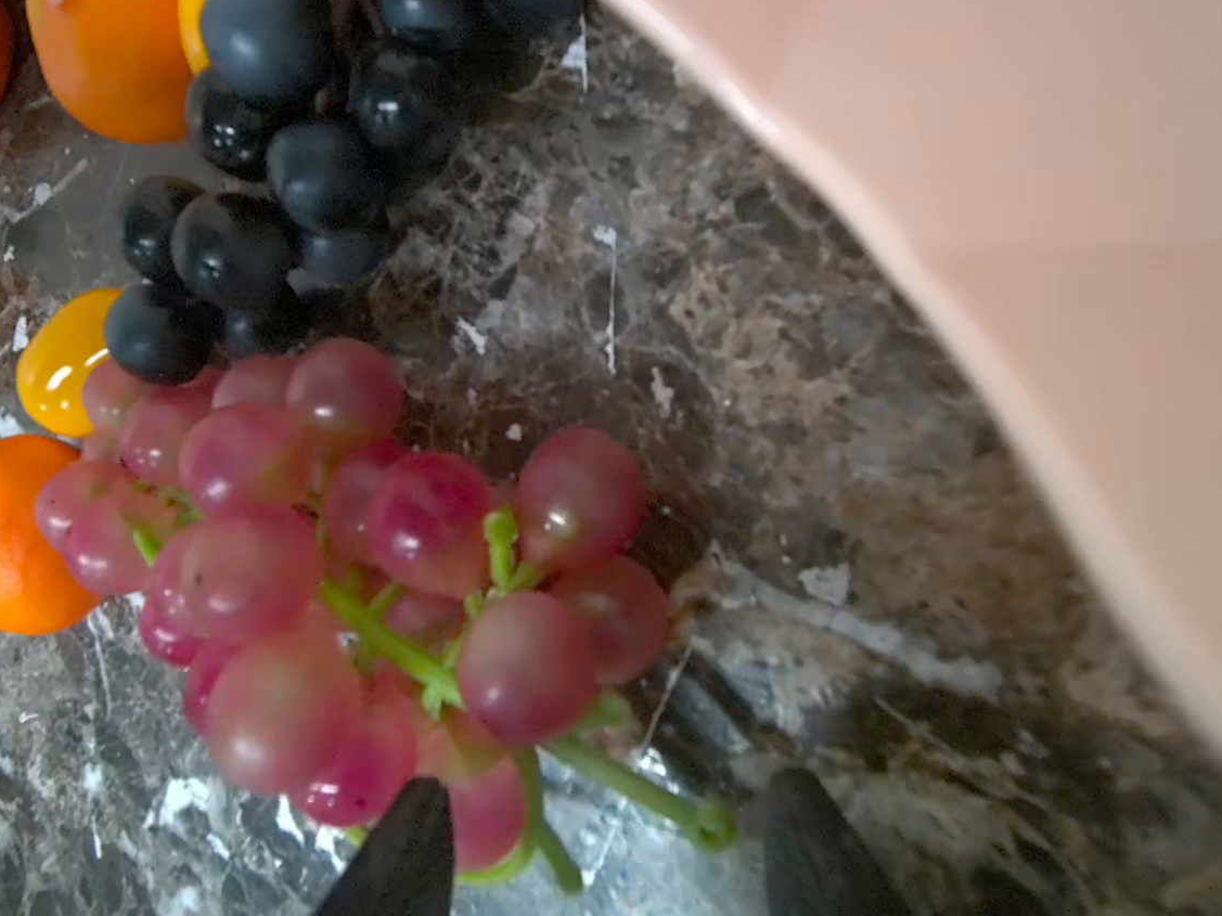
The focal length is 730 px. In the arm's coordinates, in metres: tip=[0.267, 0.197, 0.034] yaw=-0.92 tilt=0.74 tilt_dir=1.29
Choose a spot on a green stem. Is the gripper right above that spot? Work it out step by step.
Green stem: at (708, 825)
Going straight down, the gripper lands at: (623, 794)
Gap right in the picture: about 0.010 m
Gap up in the picture: about -0.005 m
Picture right, in the arm's axes = (cos(yaw), sin(yaw)) = (cos(-0.92), sin(-0.92)) = (0.606, -0.796)
Picture up, in the arm's axes = (-sin(yaw), cos(yaw)) = (0.796, 0.606)
Move = gap right * picture right + gap up * picture up = 0.010 * (0.606, -0.796) + (-0.005) * (0.796, 0.606) = (0.002, -0.011) m
Target = tip + move = (0.267, 0.197) + (0.002, -0.011) = (0.269, 0.186) m
Length of the move = sqrt(0.002^2 + (-0.011)^2) = 0.011 m
Lined up (within 0.02 m)? 0.011 < 0.02, so yes
